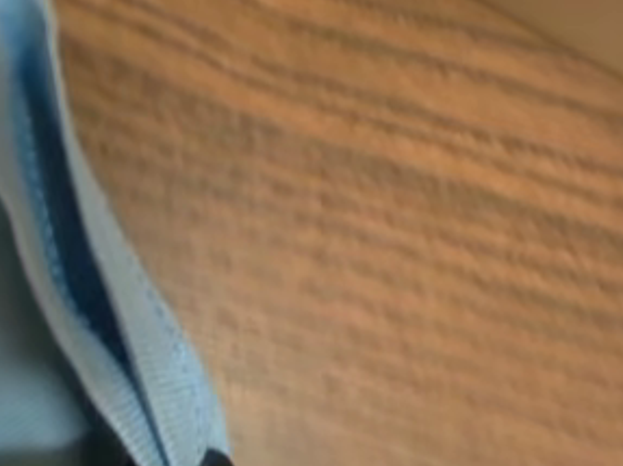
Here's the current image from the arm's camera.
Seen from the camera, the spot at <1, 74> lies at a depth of 4.1 inches.
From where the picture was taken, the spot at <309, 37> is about 5.1 inches away.
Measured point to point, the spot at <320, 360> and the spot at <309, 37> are 2.3 inches apart.
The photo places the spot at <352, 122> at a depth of 5.1 inches.
